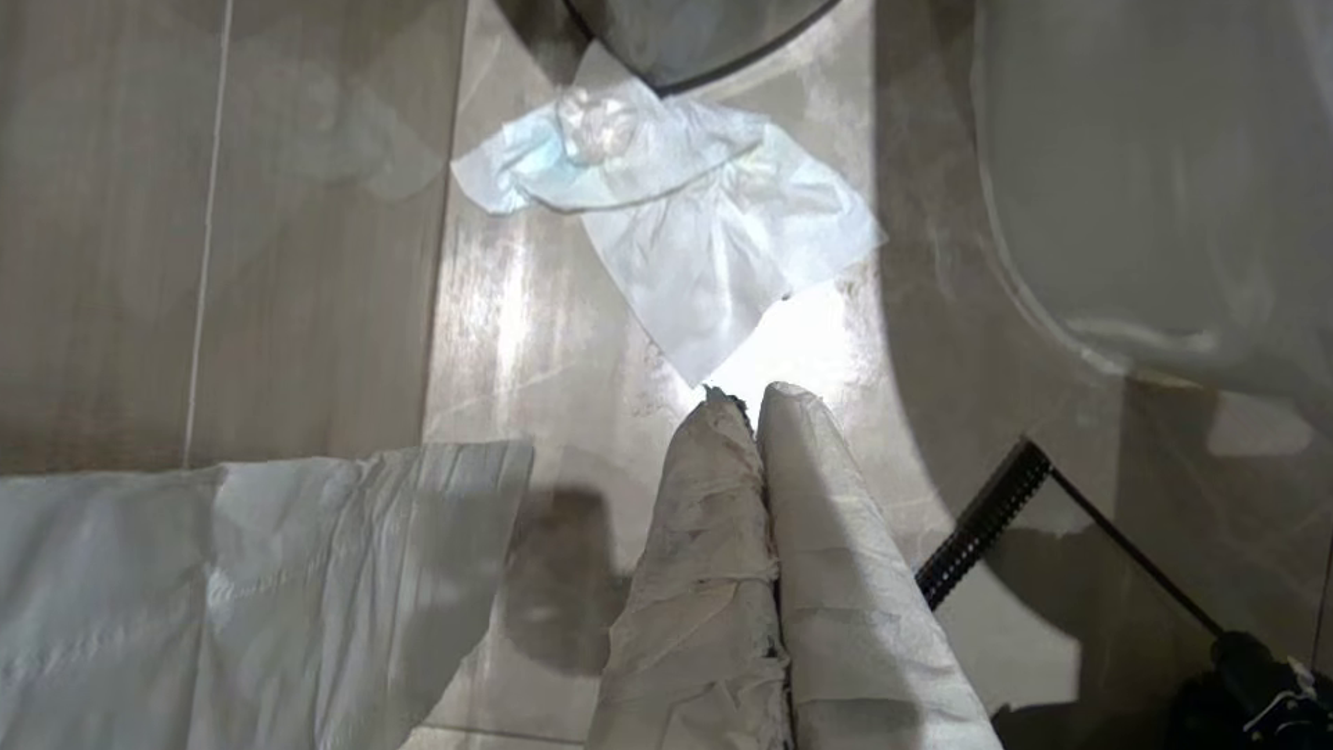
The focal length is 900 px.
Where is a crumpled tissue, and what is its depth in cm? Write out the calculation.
Location: (681, 222)
Edges: (553, 101), (786, 297)
Span in the image = √((786 - 553)² + (297 - 101)²) = 304 px
True span ≈ 19.9 cm
Distance = focal length × true span / span in the image = 900 × 19.9 / 304 = 58.9 cm
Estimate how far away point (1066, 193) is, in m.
0.517
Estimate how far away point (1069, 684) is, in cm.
62.8
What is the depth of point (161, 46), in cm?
28.5
